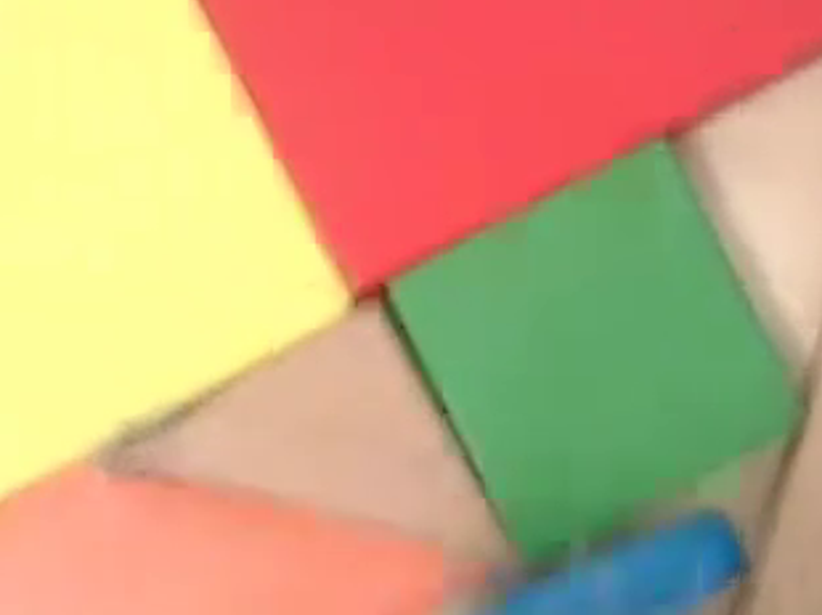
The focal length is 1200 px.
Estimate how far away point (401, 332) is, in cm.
14.8
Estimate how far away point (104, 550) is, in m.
0.149
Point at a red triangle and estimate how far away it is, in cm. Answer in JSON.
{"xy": [460, 35], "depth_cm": 14.6}
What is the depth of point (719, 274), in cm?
14.6
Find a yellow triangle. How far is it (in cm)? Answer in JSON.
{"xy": [75, 261], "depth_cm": 14.8}
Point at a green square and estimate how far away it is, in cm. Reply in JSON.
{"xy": [592, 340], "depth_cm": 14.7}
